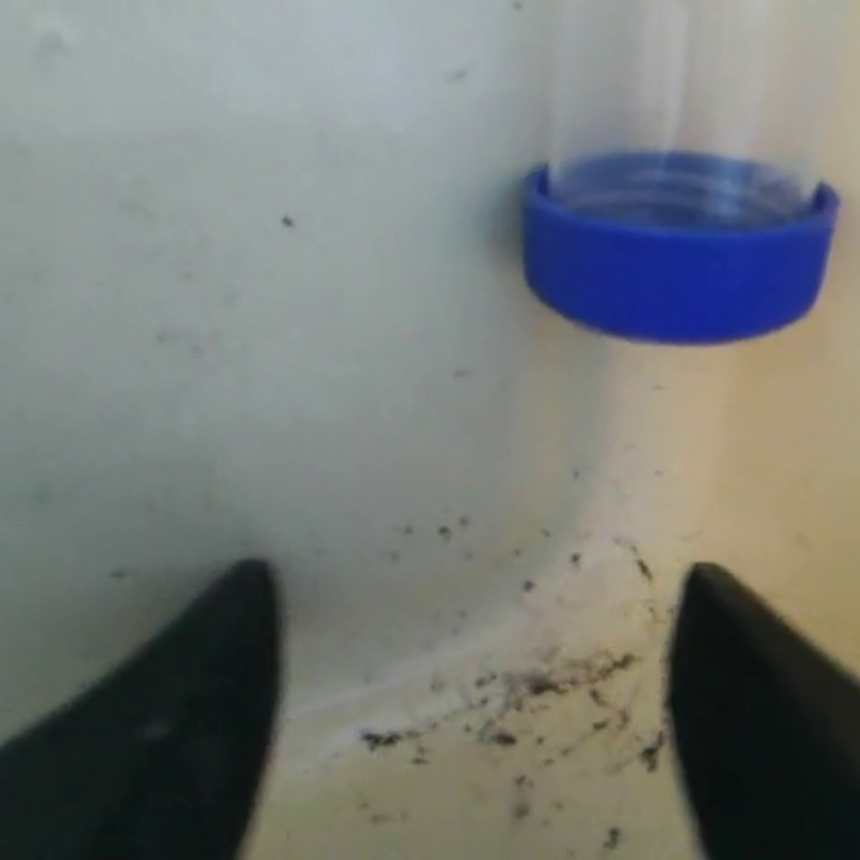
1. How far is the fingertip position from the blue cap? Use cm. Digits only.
5.6
